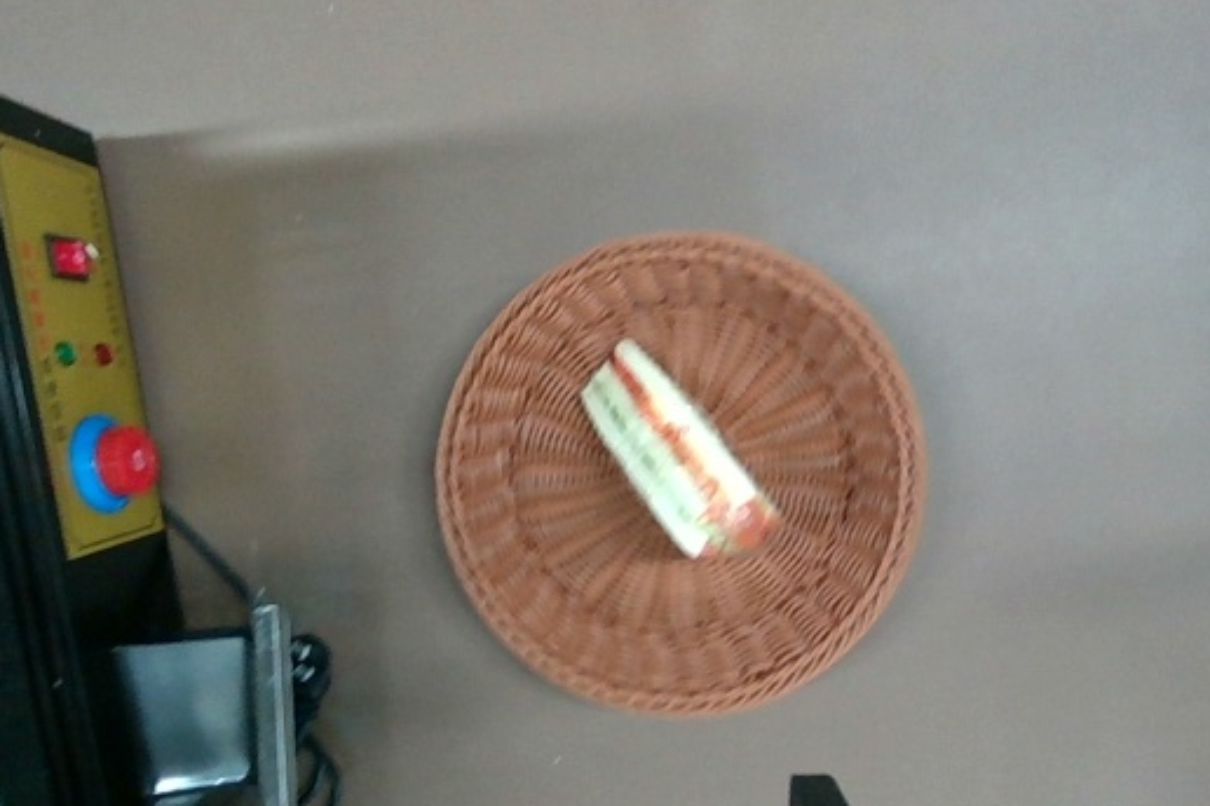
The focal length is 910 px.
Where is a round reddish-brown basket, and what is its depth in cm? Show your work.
Pixel: (643, 629)
Opposite edges: (437, 473), (925, 473)
Span in pixels = 925 - 437 = 488 px
Actual span ~ 29.5 cm
Distance = focal length * actual span / span in pixels = 910 * 29.5 / 488 = 55.0 cm
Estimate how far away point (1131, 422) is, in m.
0.601
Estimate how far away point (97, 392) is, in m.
0.542
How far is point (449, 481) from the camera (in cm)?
55.4
